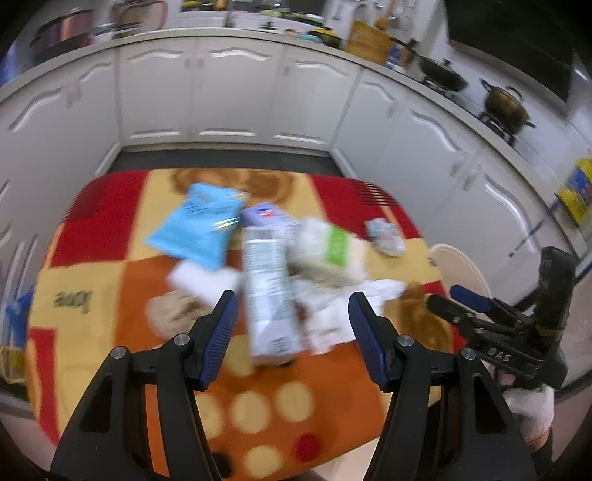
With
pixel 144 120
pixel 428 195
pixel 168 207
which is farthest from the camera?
pixel 144 120

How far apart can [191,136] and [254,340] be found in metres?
1.35

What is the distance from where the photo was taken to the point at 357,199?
0.37 meters

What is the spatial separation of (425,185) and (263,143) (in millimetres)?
988

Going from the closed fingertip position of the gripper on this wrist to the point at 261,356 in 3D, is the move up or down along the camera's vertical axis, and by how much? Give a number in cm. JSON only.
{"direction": "down", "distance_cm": 4.5}

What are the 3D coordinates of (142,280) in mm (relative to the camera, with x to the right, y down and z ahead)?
(-156, 40, 197)

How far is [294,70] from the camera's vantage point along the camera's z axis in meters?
0.98

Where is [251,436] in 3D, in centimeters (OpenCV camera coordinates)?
(-3.4, 15.9, 13.4)

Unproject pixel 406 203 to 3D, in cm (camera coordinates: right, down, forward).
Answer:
(48.1, -16.4, 87.1)

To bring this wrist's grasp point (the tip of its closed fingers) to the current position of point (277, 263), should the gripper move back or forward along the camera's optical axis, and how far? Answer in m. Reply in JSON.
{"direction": "forward", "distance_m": 0.061}

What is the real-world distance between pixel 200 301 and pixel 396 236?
0.874ft

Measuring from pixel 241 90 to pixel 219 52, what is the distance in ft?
0.86

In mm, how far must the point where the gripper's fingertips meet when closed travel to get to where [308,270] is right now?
83

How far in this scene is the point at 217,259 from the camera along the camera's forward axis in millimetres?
198

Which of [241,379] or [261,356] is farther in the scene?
[241,379]

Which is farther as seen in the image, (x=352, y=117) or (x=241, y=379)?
(x=352, y=117)

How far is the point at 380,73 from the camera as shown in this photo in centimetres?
87.4

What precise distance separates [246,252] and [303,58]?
1.23 m

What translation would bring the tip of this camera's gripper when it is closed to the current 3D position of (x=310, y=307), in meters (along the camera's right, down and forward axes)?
(0.016, 0.024, 0.069)

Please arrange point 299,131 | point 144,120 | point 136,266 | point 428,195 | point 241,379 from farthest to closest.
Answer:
1. point 299,131
2. point 144,120
3. point 428,195
4. point 136,266
5. point 241,379

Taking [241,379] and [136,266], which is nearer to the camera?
[241,379]

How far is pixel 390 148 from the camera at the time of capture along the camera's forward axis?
3.044ft

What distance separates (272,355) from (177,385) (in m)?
0.10

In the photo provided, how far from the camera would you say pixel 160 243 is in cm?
20.0

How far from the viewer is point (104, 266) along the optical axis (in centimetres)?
18.9

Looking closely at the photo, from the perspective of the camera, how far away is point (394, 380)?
61mm

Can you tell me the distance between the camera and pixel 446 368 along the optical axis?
6.0 cm
